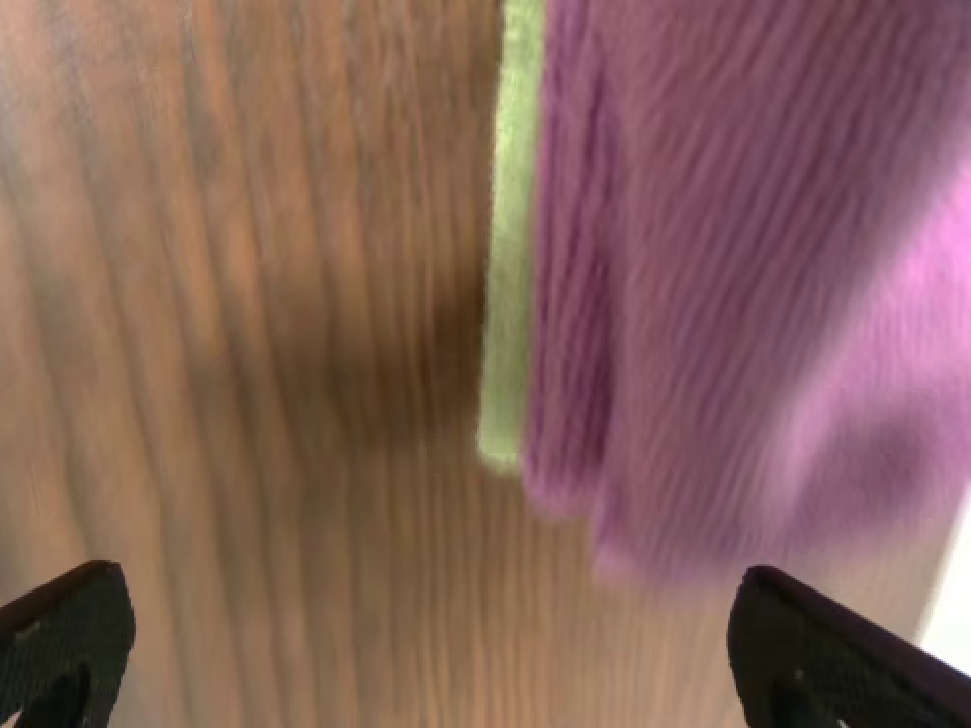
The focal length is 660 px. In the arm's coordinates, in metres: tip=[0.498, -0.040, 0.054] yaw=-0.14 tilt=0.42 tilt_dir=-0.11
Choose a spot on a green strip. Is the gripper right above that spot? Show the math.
Green strip: at (514, 243)
Where the gripper would land: (302, 396)
Offset right in the image ≈ 0.047 m
Offset up in the image ≈ 0.033 m
Image right, in the arm's axes = (cos(yaw), sin(yaw)) = (cos(-0.14), sin(-0.14)) = (0.990, -0.140)
Image up, in the arm's axes = (-sin(yaw), cos(yaw)) = (0.140, 0.990)
Move = offset right × image right + offset up × image up = 0.047 × (0.990, -0.140) + 0.033 × (0.140, 0.990) = (0.051, 0.026) m
Target = tip + move = (0.498, -0.040) + (0.051, 0.026) = (0.549, -0.014) m
Length of the move = √(0.051² + 0.026²) = 0.057 m
Lined up (within 0.02 m)? 0.057 ≥ 0.02, so no
